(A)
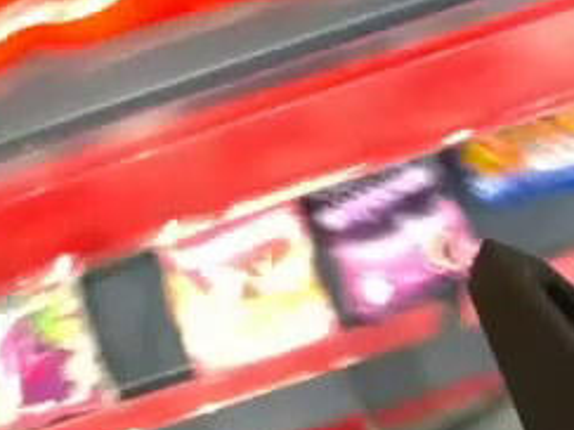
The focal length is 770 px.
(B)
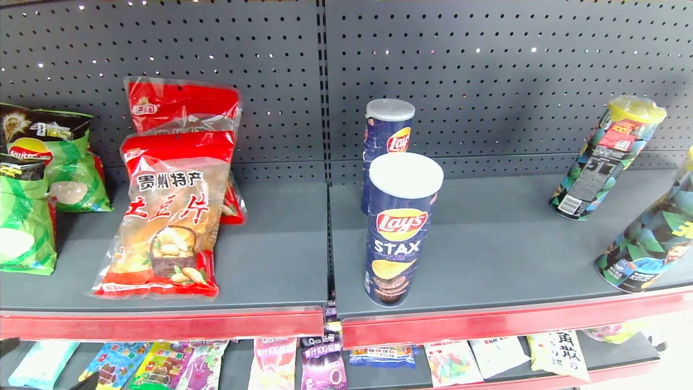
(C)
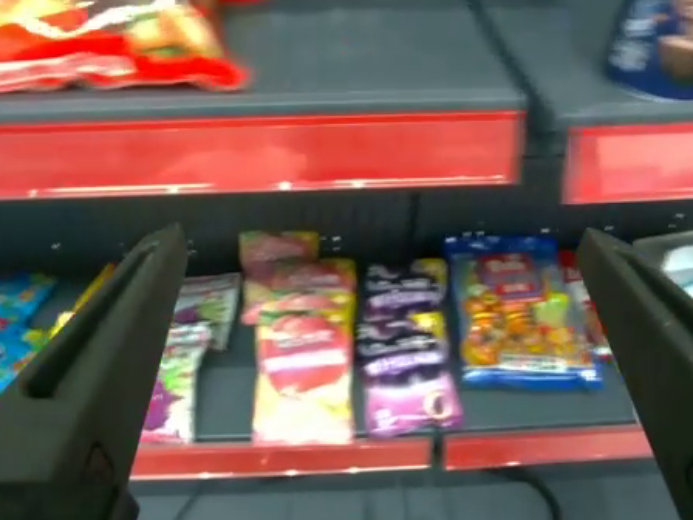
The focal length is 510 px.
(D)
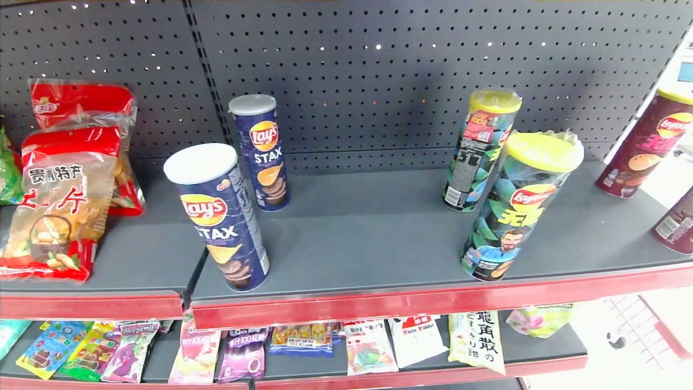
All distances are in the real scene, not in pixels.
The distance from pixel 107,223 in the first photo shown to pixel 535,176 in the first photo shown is twenty inches.
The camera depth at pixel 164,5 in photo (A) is nine inches.
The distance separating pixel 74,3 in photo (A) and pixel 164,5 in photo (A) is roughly one inch.
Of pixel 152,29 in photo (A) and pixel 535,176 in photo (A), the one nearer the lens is pixel 152,29 in photo (A).
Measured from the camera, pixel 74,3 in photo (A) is eight inches away.
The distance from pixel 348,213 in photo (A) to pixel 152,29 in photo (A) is seventeen inches.
